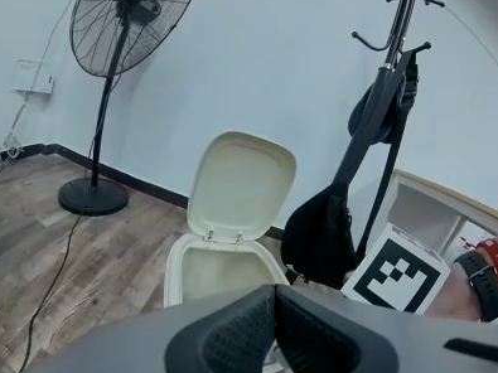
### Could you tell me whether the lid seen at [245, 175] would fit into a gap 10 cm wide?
No

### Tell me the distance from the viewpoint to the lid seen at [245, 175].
36.9 cm

